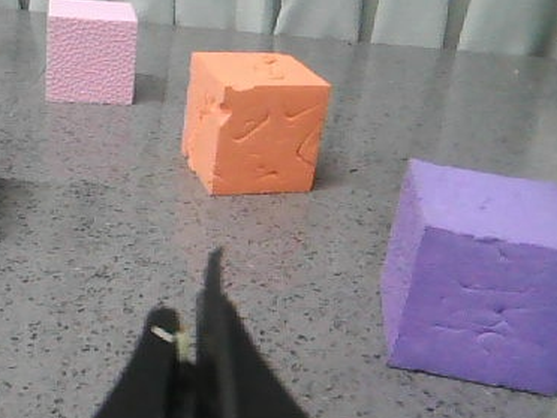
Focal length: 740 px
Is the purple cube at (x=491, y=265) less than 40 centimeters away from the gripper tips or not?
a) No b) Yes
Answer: b) Yes
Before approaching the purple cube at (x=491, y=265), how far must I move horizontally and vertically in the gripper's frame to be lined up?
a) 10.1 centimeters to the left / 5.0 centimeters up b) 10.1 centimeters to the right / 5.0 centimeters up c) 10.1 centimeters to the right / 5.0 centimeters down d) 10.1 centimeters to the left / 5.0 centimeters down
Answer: c) 10.1 centimeters to the right / 5.0 centimeters down
